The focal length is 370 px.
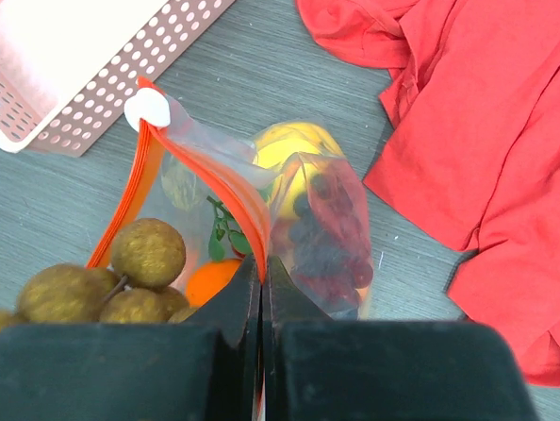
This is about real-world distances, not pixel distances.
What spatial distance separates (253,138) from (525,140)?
23.6 centimetres

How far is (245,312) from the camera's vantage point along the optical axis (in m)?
0.09

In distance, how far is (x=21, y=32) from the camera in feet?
1.27

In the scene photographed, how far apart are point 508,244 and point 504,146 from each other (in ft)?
0.28

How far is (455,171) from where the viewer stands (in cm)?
33.1

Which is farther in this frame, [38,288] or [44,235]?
[44,235]

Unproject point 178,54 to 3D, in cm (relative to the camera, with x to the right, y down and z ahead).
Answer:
(-10.1, -15.4, 36.5)

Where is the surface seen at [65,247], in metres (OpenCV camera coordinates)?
(-0.221, 0.038, 0.372)

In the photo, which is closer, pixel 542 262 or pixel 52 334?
pixel 52 334

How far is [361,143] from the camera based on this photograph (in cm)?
35.3

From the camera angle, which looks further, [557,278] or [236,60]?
[236,60]

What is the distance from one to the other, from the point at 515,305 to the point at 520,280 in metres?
0.02

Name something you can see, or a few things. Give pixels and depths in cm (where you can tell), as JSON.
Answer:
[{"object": "orange-red zipper strip", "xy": [217, 176], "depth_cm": 13.2}, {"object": "clear zip-top bag", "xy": [183, 143]}, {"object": "yellow fruit", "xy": [290, 149]}, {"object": "white slider", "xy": [147, 108], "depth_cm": 13.9}]

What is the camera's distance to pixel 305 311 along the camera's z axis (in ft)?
0.29

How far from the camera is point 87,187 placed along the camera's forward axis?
14.69 inches

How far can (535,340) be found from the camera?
0.32 m

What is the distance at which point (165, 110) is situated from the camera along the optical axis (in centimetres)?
14.2

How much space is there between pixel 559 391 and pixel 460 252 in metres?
0.14
